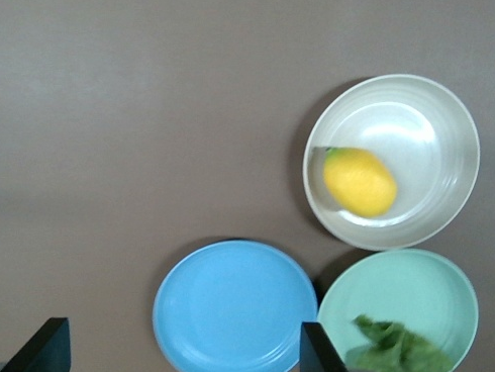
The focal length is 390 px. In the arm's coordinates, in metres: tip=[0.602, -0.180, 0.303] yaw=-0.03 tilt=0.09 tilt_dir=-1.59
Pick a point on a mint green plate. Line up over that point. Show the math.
Mint green plate: pixel (414, 288)
Where the gripper would land: (201, 199)
Gap right in the picture ≈ 0.264 m
Gap up in the picture ≈ -0.117 m
Picture right, in the arm's axes = (cos(yaw), sin(yaw)) = (cos(-0.03), sin(-0.03)) = (1.000, -0.030)
Picture up, in the arm's axes = (-sin(yaw), cos(yaw)) = (0.030, 1.000)
Move = gap right × picture right + gap up × picture up = 0.264 × (1.000, -0.030) + (-0.117) × (0.030, 1.000) = (0.260, -0.125) m
Goal = tip + move = (0.602, -0.180) + (0.260, -0.125) = (0.862, -0.305) m
Length of the move = √(0.260² + (-0.125)²) = 0.288 m
Lined up before the move (within 0.02 m)? 0.288 ≥ 0.02, so no
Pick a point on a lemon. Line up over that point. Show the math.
Lemon: pixel (361, 183)
Where the gripper would land: (201, 199)
Gap right in the picture ≈ 0.166 m
Gap up in the picture ≈ 0.026 m
Picture right, in the arm's axes = (cos(yaw), sin(yaw)) = (cos(-0.03), sin(-0.03)) = (1.000, -0.030)
Picture up, in the arm's axes = (-sin(yaw), cos(yaw)) = (0.030, 1.000)
Move = gap right × picture right + gap up × picture up = 0.166 × (1.000, -0.030) + 0.026 × (0.030, 1.000) = (0.167, 0.021) m
Goal = tip + move = (0.602, -0.180) + (0.167, 0.021) = (0.769, -0.159) m
Length of the move = √(0.167² + 0.021²) = 0.168 m
Lined up before the move (within 0.02 m)? 0.168 ≥ 0.02, so no
